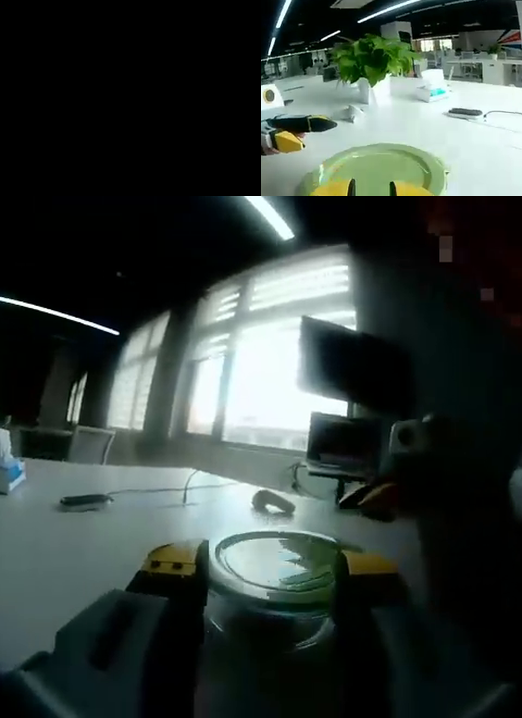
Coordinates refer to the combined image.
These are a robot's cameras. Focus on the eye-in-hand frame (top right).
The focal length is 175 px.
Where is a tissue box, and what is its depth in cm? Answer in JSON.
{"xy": [433, 90], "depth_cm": 70.8}
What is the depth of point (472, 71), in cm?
361.9
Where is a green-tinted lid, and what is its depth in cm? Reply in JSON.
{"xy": [380, 171], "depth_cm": 21.7}
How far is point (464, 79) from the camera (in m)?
3.854
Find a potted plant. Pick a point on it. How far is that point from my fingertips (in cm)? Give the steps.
Where the fingertips would meet: pixel (390, 169), depth ≈ 12.8 cm
Potted plant: pixel (367, 61), depth ≈ 67.5 cm
Forward = object depth - fingertip depth = 67.5 - 12.8 = 54.7 cm
Right of the fingertips ≈ -4.4 cm
Down from the fingertips ≈ -20.1 cm
Total distance = √(forward² + right² + down²) = √(54.7² + (-4.4)² + (-20.1)²) = 58.4 cm
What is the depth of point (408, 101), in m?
0.785
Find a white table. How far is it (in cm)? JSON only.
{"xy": [516, 167], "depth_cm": 23.4}
